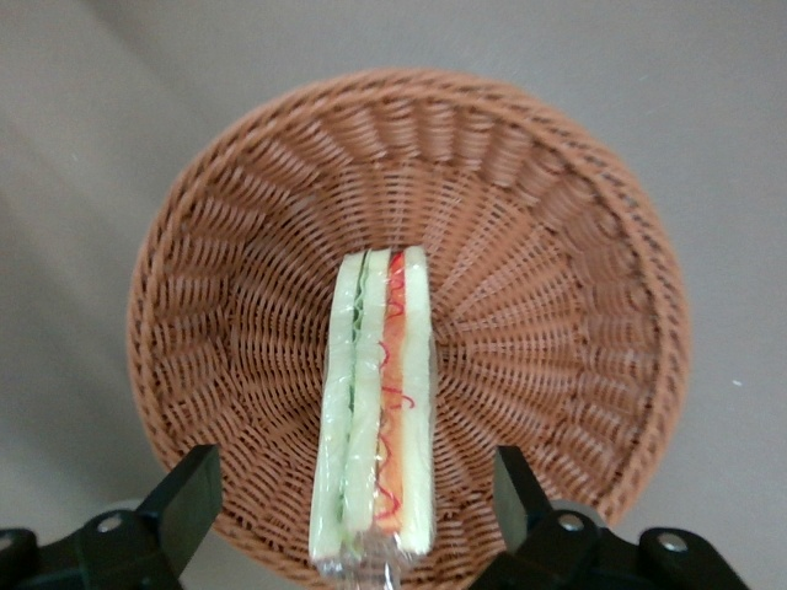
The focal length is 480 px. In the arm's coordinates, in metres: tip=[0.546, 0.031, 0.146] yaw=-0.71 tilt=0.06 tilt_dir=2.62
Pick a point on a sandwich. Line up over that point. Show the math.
Sandwich: pixel (375, 411)
Spot straight below the gripper: (376, 394)
Error right in the picture: about 0.000 m
Error up in the picture: about -0.006 m
Picture right, in the arm's axes = (cos(yaw), sin(yaw)) = (cos(-0.71), sin(-0.71)) = (0.758, -0.652)
Picture up, in the arm's axes = (-sin(yaw), cos(yaw)) = (0.652, 0.758)
Move = error right * picture right + error up * picture up = 0.000 * (0.758, -0.652) + (-0.006) * (0.652, 0.758) = (-0.004, -0.005) m
New position = tip + move = (0.546, 0.031) + (-0.004, -0.005) = (0.542, 0.026) m
Distance to move = sqrt((-0.004)^2 + (-0.005)^2) = 0.006 m
Lined up before the move (within 0.02 m)? 0.006 < 0.02, so yes
